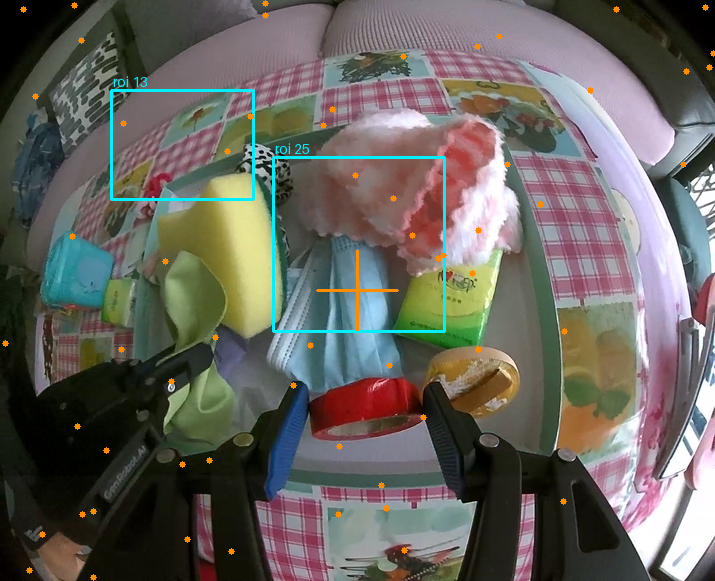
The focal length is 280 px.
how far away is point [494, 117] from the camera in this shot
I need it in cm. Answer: Roughly 17.9 cm from the viewpoint.
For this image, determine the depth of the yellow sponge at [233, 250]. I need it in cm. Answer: Its depth is about 10.5 cm.
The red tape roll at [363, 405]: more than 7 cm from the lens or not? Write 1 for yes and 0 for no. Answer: 1
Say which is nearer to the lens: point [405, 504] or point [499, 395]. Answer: I'd say point [499, 395].
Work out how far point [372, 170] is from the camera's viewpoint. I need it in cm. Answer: I'd estimate 10.4 cm.
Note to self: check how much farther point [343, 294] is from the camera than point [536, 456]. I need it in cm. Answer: Looks like 7.8 cm.
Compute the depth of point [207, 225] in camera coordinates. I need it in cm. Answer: About 10.4 cm from the camera.
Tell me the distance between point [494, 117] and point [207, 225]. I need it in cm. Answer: Somewhere around 24.5 cm.
